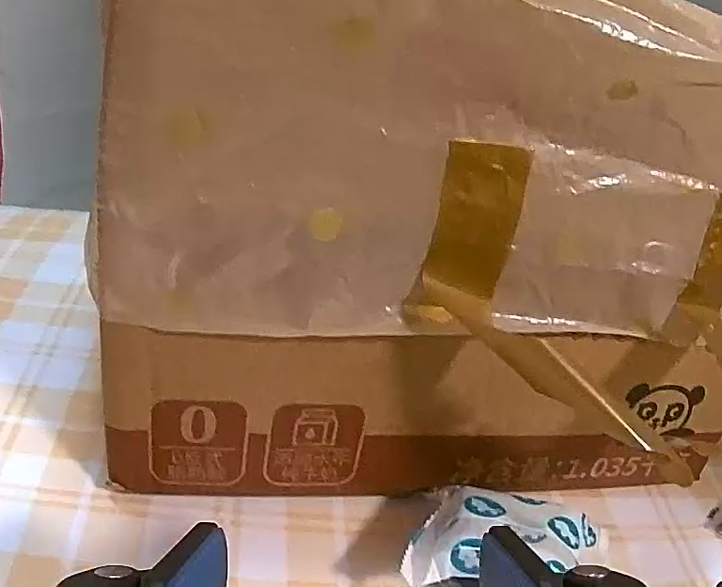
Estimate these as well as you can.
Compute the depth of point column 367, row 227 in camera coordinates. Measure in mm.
222 mm.

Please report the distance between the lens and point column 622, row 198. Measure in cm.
23.4 cm.

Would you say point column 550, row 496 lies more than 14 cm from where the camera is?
Yes.

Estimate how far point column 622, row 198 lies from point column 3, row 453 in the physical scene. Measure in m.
0.271 m.

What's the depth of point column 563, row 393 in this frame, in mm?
272 mm.

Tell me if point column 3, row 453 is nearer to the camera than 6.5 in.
No.

